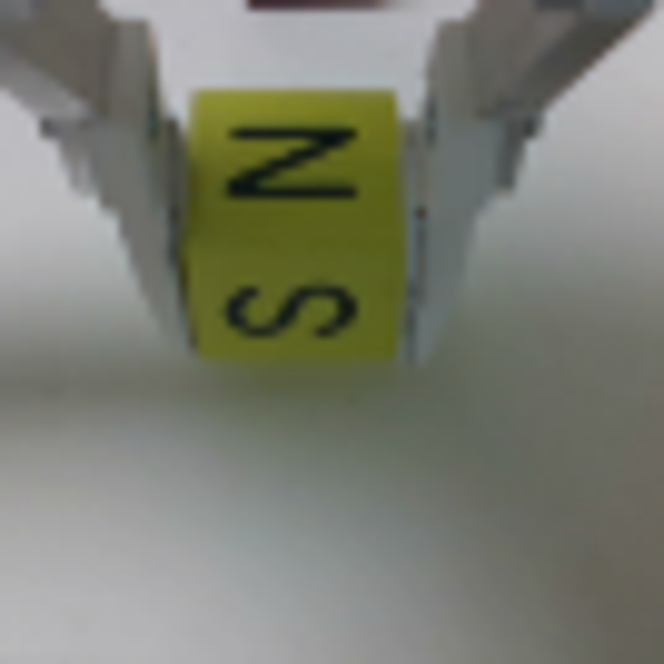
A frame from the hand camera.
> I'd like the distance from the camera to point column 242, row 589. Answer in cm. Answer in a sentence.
Point column 242, row 589 is at a depth of 17.7 cm.
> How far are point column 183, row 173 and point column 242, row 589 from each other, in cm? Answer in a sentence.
The distance of point column 183, row 173 from point column 242, row 589 is about 7.2 cm.
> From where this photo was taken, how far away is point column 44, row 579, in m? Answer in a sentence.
Along the camera's viewing axis, point column 44, row 579 is 0.179 m out.
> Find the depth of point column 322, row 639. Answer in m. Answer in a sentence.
The distance between the lens and point column 322, row 639 is 0.172 m.
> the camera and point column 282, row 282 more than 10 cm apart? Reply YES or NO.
YES
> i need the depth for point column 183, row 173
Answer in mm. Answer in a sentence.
The depth of point column 183, row 173 is 180 mm.
